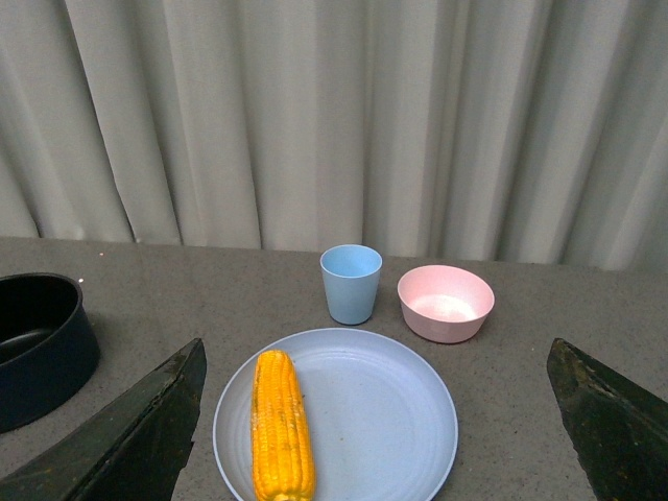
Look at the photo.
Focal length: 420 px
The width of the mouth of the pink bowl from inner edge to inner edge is 113 millimeters.
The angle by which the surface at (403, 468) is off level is 5°.
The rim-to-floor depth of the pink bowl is 42 millimeters.
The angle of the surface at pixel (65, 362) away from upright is 5°.
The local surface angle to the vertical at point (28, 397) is 8°.
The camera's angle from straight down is 60°.
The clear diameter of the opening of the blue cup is 74 millimeters.
